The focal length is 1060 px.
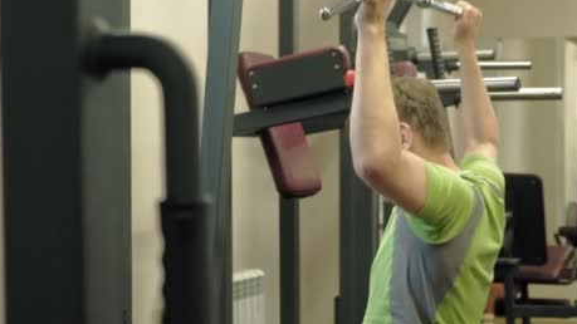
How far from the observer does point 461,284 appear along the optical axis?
2069 millimetres

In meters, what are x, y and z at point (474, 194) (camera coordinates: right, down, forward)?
(0.36, 0.06, 2.06)

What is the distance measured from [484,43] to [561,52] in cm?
53

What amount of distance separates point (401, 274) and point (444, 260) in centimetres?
9

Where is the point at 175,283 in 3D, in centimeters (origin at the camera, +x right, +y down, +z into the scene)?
(-7, 8, 66)

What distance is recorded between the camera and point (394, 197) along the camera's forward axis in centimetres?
187

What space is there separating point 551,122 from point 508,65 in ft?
13.9

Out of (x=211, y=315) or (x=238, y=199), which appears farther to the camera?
(x=238, y=199)

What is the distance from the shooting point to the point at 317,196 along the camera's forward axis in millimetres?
5708

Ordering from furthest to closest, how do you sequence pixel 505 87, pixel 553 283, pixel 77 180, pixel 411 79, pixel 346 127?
pixel 553 283, pixel 346 127, pixel 505 87, pixel 411 79, pixel 77 180

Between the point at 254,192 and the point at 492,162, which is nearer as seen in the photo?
the point at 492,162

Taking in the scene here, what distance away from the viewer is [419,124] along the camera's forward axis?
209cm

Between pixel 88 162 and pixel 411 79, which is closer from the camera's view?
pixel 88 162

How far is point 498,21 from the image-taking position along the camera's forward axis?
7.41 metres

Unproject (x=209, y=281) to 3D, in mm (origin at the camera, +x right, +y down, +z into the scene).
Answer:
(-50, 76, 671)

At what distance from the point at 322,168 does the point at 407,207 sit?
3.80 metres

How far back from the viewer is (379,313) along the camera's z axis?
2112 mm

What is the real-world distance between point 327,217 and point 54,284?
5188mm

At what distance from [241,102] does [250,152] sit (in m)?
0.28

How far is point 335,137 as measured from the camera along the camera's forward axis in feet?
19.0

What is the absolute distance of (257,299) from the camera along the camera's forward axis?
4462 mm

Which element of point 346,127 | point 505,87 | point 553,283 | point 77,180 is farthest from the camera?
point 553,283

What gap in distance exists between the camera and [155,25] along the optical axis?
4.07 m
